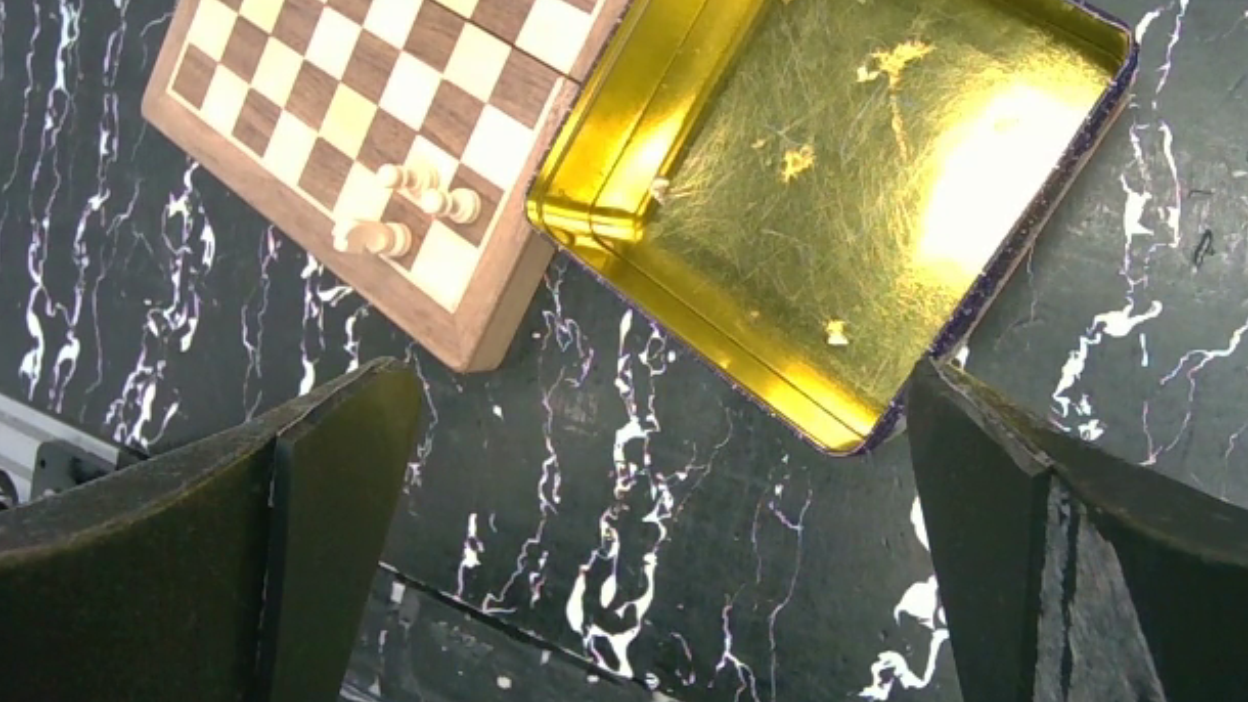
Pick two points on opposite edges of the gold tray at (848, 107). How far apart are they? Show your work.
True size ≈ 17.1 cm
Edges: (616, 33), (1013, 261)
Size in pixels = √((1013 - 616)² + (261 - 33)²) = 458 px
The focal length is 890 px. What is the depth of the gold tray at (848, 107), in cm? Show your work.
Depth = focal length × true size / size in pixels = 890 × 17.1 / 458 = 33.2 cm
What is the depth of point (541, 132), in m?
0.393
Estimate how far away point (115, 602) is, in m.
0.072
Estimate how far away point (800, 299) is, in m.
0.362
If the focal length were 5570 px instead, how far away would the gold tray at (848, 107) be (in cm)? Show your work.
Depth = focal length × true size / size in pixels = 5570 × 17.1 / 458 = 208.0 cm
